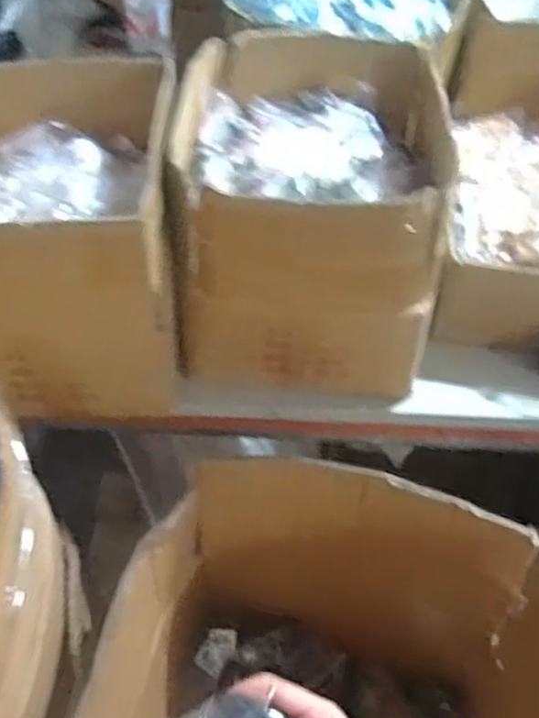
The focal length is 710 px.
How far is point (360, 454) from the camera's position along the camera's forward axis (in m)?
1.05

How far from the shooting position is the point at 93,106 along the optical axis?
0.91 meters

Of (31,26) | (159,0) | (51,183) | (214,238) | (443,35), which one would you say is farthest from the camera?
(31,26)

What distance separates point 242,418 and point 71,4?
39.00 inches

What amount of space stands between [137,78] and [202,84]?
15.0 cm

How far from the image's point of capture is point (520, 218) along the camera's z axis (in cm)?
78.1

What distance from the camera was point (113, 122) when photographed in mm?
928

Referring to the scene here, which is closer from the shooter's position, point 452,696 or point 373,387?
point 373,387

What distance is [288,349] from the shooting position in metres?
0.72

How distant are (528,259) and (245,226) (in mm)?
320

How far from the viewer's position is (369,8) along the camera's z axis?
35.10 inches

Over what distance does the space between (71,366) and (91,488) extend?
87.6 centimetres

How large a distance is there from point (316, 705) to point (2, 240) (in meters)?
0.43

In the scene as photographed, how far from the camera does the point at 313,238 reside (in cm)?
65.2

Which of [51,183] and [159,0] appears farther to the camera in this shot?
[159,0]

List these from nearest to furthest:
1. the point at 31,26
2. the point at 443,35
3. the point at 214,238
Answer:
1. the point at 214,238
2. the point at 443,35
3. the point at 31,26

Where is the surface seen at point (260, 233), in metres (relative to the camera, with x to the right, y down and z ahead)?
(-0.008, -0.113, 0.651)

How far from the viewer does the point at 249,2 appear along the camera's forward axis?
889 mm

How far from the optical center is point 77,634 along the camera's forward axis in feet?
2.24

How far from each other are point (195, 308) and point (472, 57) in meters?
0.53

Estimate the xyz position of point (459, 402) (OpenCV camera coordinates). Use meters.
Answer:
(0.205, 0.047, 0.781)

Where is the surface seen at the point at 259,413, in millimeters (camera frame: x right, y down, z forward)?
(-11, 59, 773)

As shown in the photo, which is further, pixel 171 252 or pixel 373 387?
pixel 373 387
